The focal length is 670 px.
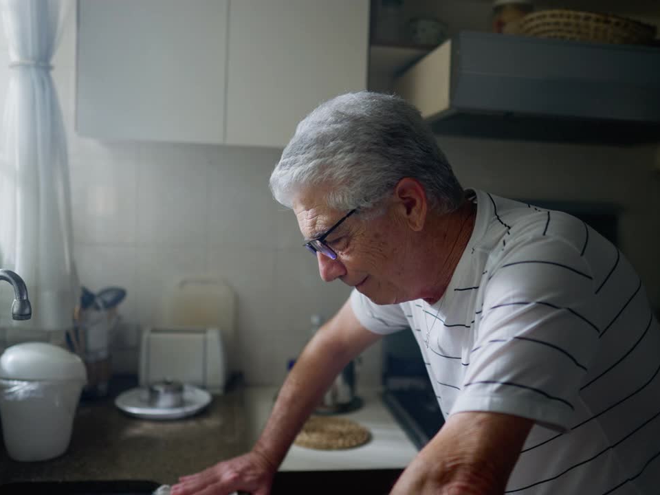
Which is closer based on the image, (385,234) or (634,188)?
(385,234)

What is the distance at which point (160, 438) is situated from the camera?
5.29 feet

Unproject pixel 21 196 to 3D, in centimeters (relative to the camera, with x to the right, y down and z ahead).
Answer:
(-75, -12, 161)

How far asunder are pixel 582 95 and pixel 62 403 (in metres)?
1.42

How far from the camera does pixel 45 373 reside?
4.61 feet

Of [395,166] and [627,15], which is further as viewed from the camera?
[627,15]

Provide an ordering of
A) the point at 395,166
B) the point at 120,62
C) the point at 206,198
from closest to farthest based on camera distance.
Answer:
the point at 395,166
the point at 120,62
the point at 206,198

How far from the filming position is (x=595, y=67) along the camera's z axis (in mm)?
1656

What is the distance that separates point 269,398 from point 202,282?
17.2 inches

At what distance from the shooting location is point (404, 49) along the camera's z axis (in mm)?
1929

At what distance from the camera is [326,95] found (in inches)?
73.9

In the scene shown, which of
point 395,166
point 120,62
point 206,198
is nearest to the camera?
point 395,166

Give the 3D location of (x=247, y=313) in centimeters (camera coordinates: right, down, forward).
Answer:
(-28, 22, 223)

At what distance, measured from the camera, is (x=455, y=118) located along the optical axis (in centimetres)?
177

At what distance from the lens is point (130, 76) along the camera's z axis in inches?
70.9

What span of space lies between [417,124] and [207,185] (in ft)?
4.16

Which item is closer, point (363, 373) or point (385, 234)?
point (385, 234)

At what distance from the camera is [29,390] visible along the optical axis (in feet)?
4.58

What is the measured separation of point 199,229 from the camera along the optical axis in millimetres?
2174

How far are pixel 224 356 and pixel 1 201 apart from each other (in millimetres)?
773

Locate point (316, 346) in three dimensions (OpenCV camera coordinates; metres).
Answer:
(-0.03, 0.21, 1.43)

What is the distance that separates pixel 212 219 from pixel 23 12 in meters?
0.83

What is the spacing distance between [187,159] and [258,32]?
0.51m
